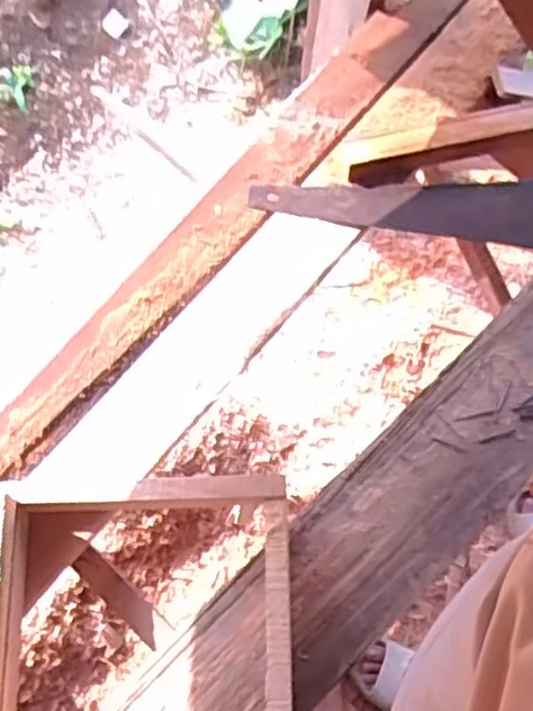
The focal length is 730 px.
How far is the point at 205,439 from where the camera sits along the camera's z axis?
1.161m

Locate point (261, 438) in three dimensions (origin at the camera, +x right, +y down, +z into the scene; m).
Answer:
(-0.008, 0.147, 1.236)

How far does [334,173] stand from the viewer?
943 millimetres

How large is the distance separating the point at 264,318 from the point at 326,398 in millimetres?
502

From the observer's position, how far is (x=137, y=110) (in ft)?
8.547

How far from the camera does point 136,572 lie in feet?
3.526

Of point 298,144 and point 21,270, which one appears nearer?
point 298,144

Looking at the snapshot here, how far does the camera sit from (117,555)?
1065mm

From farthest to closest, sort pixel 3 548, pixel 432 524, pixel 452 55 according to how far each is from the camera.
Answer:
pixel 452 55, pixel 432 524, pixel 3 548

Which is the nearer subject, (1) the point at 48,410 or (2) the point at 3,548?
(2) the point at 3,548

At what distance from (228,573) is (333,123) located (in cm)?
66.0

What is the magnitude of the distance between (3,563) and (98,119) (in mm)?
2109

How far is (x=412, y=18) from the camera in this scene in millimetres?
1044

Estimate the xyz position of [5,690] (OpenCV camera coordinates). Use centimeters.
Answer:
(-24.2, 30.9, 62.8)

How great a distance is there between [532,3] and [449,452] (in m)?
0.401

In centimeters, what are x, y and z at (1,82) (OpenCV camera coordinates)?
(-80.8, -79.9, 246.5)

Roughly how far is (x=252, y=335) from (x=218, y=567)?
45.8cm

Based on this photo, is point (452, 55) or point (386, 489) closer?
point (386, 489)

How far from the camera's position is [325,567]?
0.726 metres

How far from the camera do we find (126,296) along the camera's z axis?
86.2cm

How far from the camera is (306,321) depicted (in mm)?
1365

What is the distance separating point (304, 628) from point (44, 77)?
7.436 feet

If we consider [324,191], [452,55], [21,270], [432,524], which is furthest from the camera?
[21,270]
